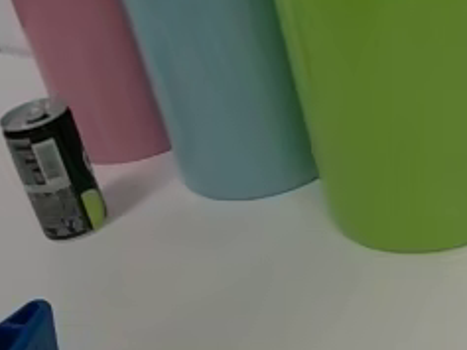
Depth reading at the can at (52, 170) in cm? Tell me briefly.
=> Somewhere near 58.3 cm.
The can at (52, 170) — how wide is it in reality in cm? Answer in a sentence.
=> It measures about 5.0 cm.
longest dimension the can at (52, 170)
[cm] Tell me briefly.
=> About 11.3 cm.
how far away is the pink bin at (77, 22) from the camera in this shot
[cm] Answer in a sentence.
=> I'd estimate 66.6 cm.
